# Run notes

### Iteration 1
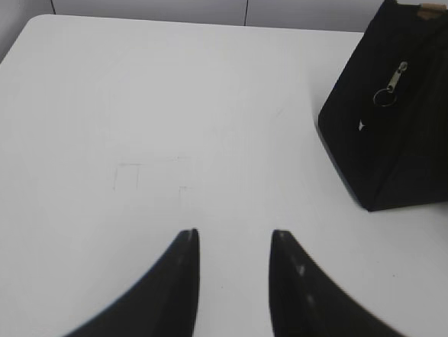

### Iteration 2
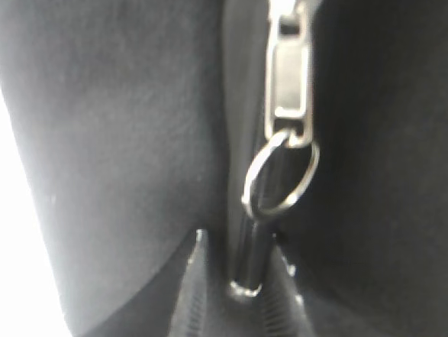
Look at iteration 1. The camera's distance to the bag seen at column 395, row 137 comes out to 363 mm.
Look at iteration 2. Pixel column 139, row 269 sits 134 mm from the camera.
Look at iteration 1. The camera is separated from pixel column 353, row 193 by 452 mm.
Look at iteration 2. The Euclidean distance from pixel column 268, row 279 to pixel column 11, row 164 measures 93 mm.
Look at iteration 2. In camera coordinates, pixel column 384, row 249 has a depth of 117 mm.
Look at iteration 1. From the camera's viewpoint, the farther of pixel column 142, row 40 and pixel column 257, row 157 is pixel column 142, row 40.
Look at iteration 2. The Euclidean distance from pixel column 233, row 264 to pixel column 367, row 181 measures 49 mm.
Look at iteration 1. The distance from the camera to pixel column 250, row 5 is 768 mm.
